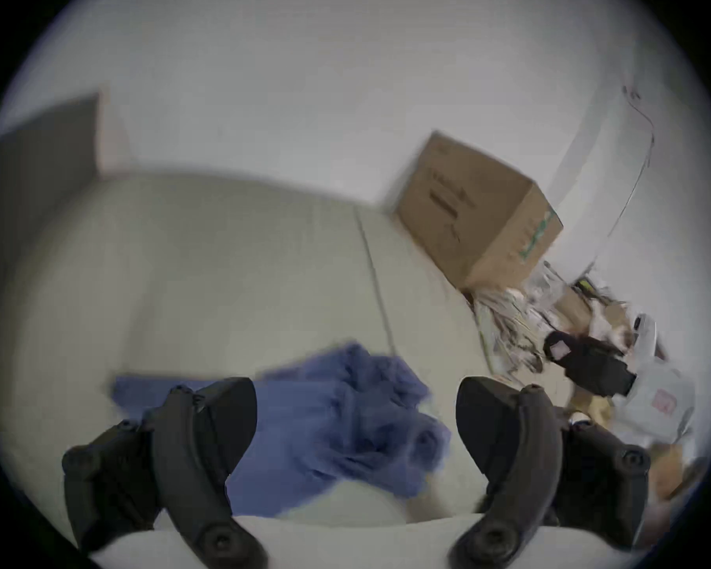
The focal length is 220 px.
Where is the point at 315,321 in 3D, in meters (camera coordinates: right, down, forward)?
(-0.083, 0.077, 0.453)

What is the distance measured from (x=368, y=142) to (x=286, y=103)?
0.409m

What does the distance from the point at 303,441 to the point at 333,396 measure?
86mm

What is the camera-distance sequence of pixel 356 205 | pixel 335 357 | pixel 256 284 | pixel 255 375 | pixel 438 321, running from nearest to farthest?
pixel 255 375
pixel 335 357
pixel 256 284
pixel 438 321
pixel 356 205

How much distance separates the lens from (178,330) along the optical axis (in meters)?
0.303

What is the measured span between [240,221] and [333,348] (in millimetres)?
482

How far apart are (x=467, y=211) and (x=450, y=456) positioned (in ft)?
2.684

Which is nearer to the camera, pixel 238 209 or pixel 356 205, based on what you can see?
pixel 238 209

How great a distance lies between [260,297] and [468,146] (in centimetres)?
98.7

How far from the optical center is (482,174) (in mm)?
710

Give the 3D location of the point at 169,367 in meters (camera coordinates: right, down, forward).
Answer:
(-0.290, 0.130, 0.253)

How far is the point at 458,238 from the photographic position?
0.823 m

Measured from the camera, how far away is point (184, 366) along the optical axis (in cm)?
26.8

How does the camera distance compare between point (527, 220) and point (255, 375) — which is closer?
point (255, 375)

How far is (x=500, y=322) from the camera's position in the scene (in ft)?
2.183

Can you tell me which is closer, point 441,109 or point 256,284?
point 256,284

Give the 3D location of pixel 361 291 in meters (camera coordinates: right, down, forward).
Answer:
(0.016, 0.019, 0.588)

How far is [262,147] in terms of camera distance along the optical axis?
2.471ft

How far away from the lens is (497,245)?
2.303 feet

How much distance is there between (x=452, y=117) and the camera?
87.0 centimetres

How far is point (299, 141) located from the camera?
794 mm

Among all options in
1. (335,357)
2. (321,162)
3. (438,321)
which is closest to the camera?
(335,357)

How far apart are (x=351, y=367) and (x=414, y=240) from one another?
812 millimetres
